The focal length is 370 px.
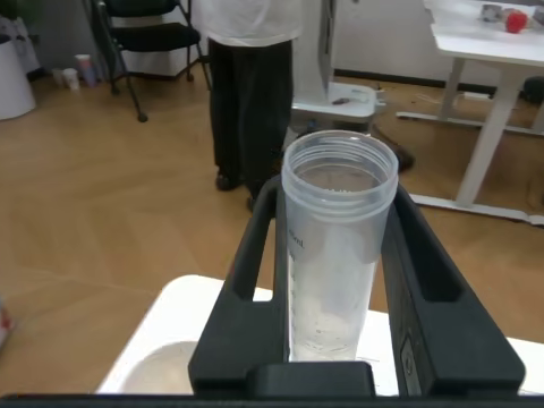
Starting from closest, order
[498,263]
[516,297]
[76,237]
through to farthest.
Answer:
[516,297], [498,263], [76,237]

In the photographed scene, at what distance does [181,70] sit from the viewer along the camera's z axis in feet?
9.855

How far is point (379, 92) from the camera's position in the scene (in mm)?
2432

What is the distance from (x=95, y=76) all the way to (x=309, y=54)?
1.829 m

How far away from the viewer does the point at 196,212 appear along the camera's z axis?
64.43 inches

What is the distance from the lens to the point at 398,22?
269.6 cm

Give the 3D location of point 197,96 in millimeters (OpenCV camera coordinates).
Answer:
(-515, -756, 2627)

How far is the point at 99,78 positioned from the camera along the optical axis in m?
2.807

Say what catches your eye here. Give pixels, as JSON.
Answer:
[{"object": "clear test tube", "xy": [333, 255]}]

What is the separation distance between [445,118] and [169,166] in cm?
175.1

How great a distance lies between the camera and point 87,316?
122.9cm

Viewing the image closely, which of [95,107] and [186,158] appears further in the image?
[95,107]

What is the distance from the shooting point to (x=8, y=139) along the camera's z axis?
2144mm

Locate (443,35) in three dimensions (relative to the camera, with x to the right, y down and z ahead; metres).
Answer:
(0.636, -0.623, 1.298)

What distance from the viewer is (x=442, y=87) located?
9.375ft

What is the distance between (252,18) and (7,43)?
1.803m

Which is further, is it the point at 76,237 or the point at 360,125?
the point at 360,125

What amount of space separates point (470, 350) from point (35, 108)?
292.7cm
